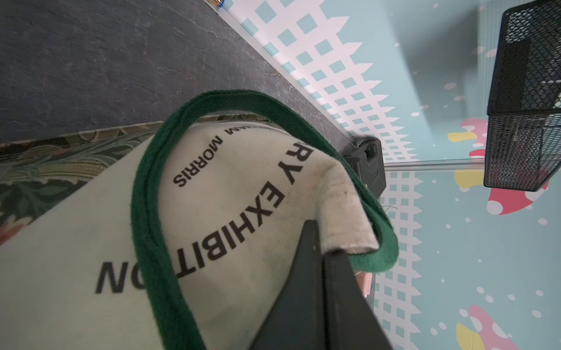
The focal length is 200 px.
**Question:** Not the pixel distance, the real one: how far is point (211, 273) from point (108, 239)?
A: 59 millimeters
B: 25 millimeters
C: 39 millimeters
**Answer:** A: 59 millimeters

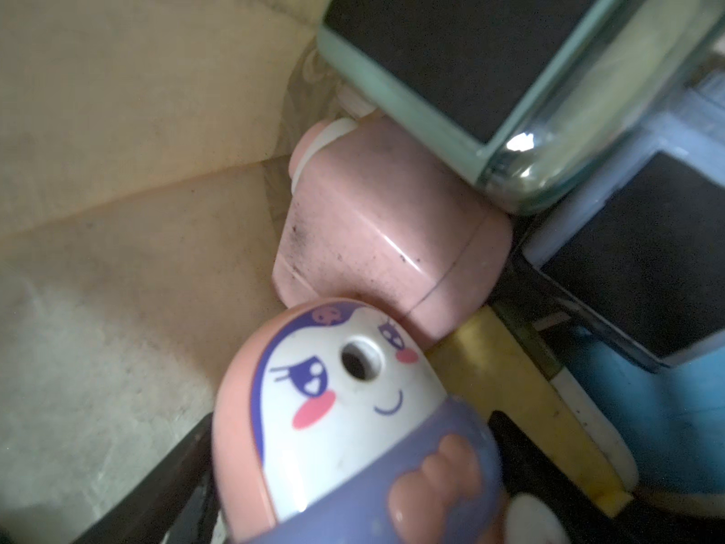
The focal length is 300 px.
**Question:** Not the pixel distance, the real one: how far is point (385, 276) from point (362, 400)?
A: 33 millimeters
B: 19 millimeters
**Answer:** A: 33 millimeters

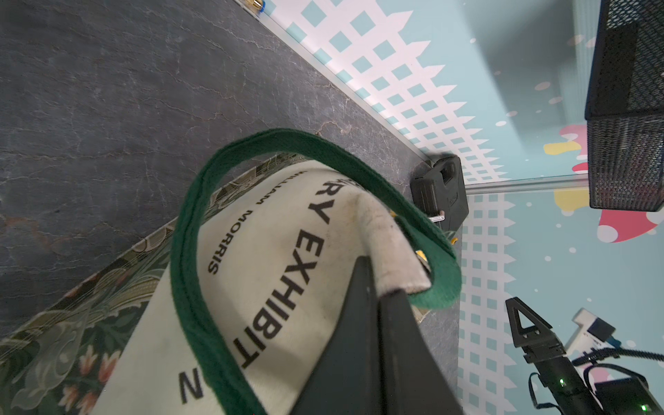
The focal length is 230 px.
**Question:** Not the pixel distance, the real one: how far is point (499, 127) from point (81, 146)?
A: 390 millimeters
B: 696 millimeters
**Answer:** B: 696 millimeters

